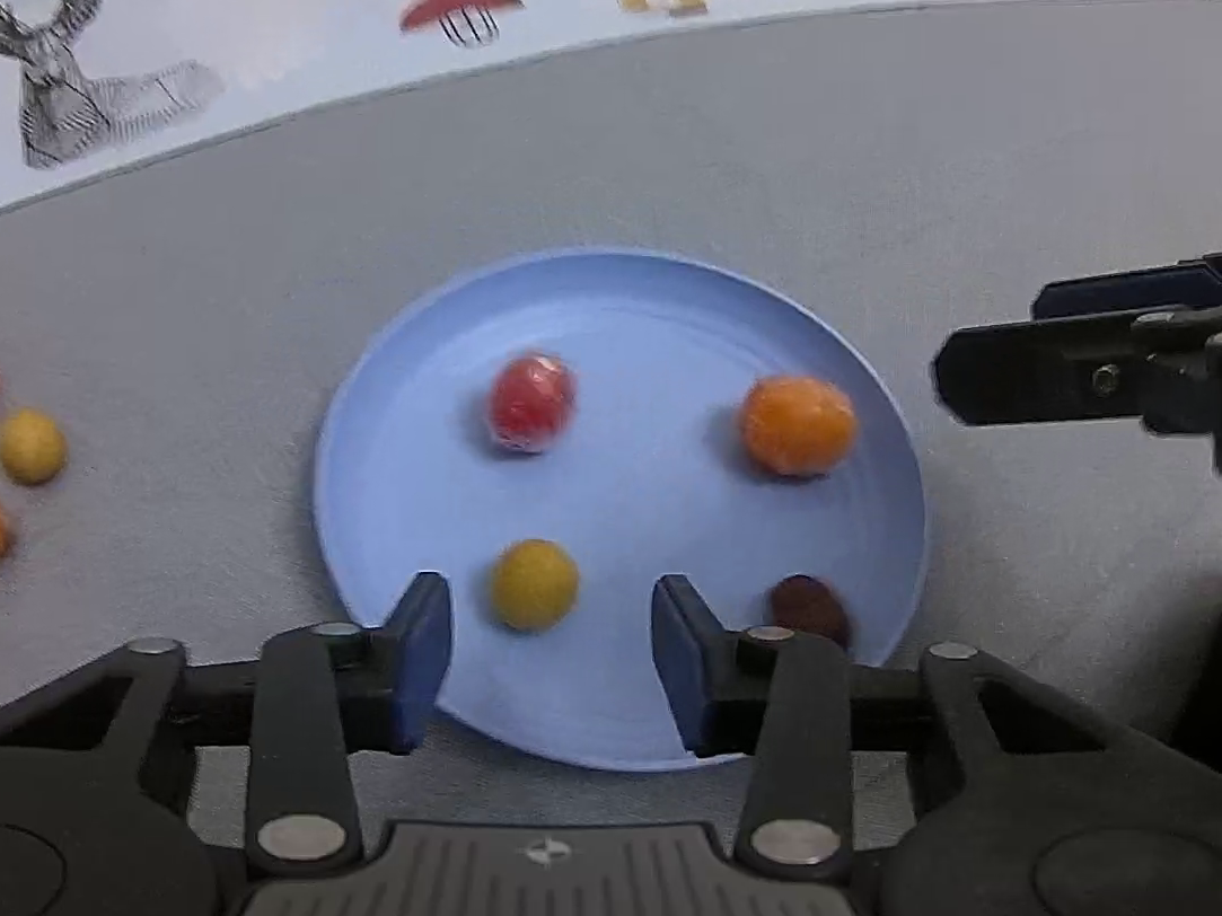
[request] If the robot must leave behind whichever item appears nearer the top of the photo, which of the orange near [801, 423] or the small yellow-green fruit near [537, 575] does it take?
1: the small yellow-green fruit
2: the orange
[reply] 1
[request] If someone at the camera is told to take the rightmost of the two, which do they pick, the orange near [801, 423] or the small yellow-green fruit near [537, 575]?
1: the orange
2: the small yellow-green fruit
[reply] 1
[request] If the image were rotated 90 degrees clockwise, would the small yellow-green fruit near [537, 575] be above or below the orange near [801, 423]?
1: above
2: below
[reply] 1
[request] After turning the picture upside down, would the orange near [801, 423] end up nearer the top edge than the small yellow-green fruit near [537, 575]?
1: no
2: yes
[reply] 1
